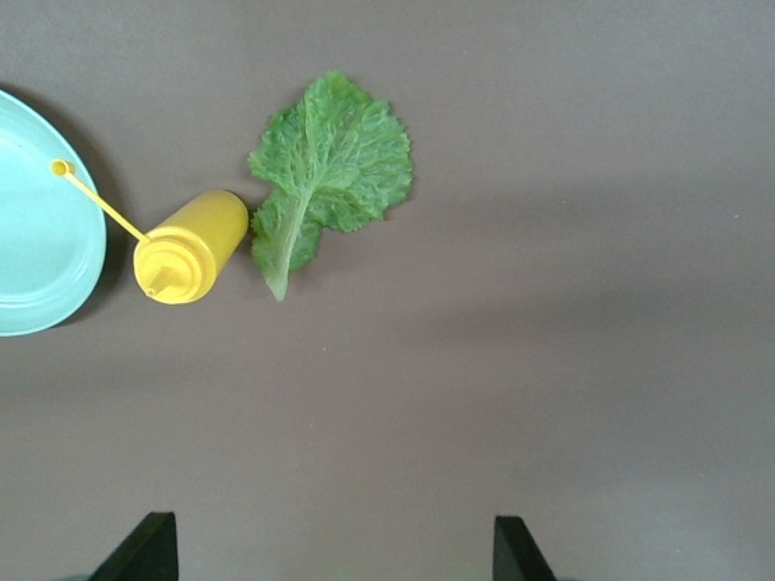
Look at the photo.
**Question:** Taking horizontal pixel position as a number rising toward the right, does the lettuce leaf score higher than the yellow squeeze bottle located at (182, 256)?
[a] yes
[b] no
**Answer:** [a] yes

**Question:** Which direction should the lettuce leaf be nudged, right or left, to bring it sideways toward the yellow squeeze bottle located at (182, 256) in the picture?
[a] right
[b] left
**Answer:** [b] left

**Question:** Suppose a sheet of paper hides the photo's left half. Would most of the mint-green plate located at (14, 238) be hidden?
[a] no
[b] yes
**Answer:** [b] yes

**Question:** Which half of the frame is the worse place to drop a tool that must not touch the mint-green plate located at (14, 238), right or left?
[a] left
[b] right
**Answer:** [a] left

